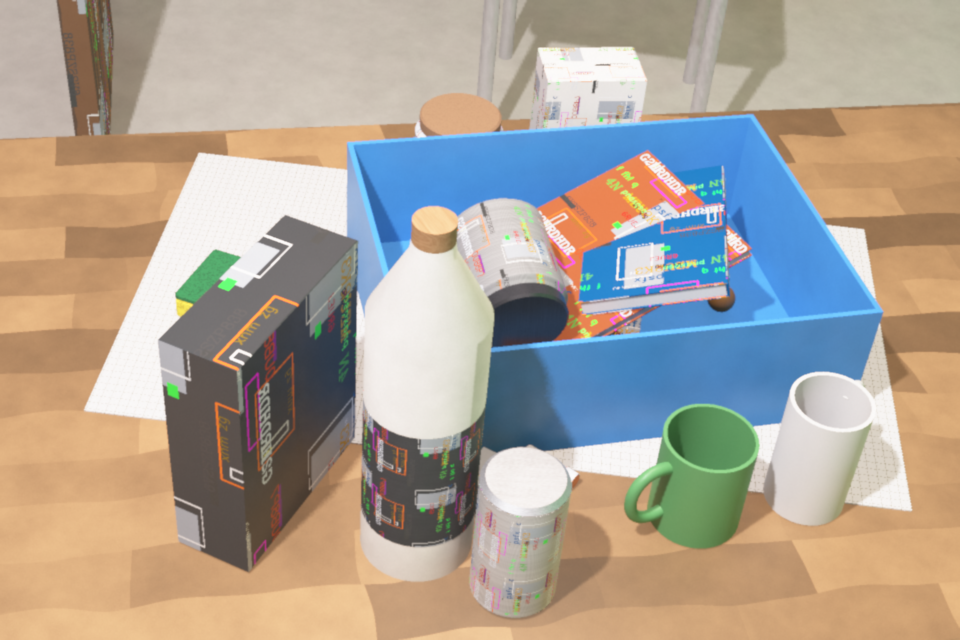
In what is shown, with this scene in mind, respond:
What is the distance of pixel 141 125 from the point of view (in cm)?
268.1

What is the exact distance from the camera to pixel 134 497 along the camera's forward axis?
1.14 metres

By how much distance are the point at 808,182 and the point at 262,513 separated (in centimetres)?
75.1

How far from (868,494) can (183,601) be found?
22.10 inches

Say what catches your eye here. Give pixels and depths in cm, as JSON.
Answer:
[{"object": "jar", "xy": [514, 270], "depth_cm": 116.9}]

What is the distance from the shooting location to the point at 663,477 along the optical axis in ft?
3.66

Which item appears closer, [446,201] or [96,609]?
[96,609]

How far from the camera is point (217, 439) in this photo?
1007 mm

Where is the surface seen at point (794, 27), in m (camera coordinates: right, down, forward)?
(0.686, -0.638, 3.138)

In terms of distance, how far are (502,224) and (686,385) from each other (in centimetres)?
20.3

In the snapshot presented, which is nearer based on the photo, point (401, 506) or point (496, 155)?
point (401, 506)

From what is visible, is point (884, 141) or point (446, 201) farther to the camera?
point (884, 141)

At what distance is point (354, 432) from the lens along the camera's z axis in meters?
1.20

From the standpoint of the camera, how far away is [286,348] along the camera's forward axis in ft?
3.33

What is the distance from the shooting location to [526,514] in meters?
1.00

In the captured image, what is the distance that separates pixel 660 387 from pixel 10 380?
552 mm

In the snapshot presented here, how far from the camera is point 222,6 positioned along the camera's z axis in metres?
3.04

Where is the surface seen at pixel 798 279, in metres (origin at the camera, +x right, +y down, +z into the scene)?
(0.295, -0.037, 1.330)
